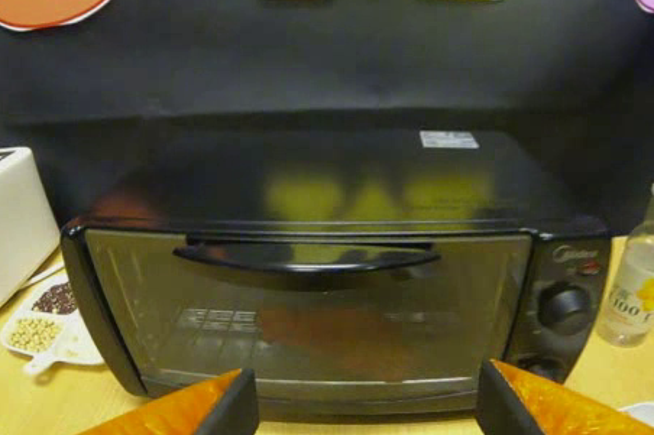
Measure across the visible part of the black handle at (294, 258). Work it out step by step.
Physical span ≈ 12.6 cm
Opposite edges: (185, 258), (437, 258)
Span in pixels = 437 - 185 = 252 px
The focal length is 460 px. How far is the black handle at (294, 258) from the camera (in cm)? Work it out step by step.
Distance from the camera = focal length * physical span / span in pixels = 460 * 12.6 / 252 = 23.0 cm
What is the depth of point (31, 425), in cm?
24.8
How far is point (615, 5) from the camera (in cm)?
56.5
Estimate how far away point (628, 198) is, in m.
0.678
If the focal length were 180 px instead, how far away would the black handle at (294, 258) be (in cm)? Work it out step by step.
Distance from the camera = focal length * physical span / span in pixels = 180 * 12.6 / 252 = 9.0 cm
